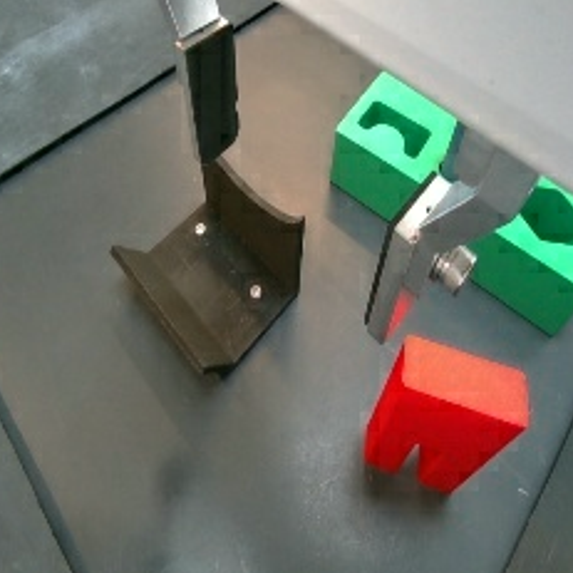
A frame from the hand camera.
Q: the depth at the point at (264, 274)?
A: ~34.5 cm
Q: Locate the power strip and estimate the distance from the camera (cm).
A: not found
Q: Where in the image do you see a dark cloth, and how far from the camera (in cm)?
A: no dark cloth in this image
Q: Point to the dark fixture.
A: (214, 286)
Q: Camera distance of the point at (6, 65)?
A: ~46.8 cm
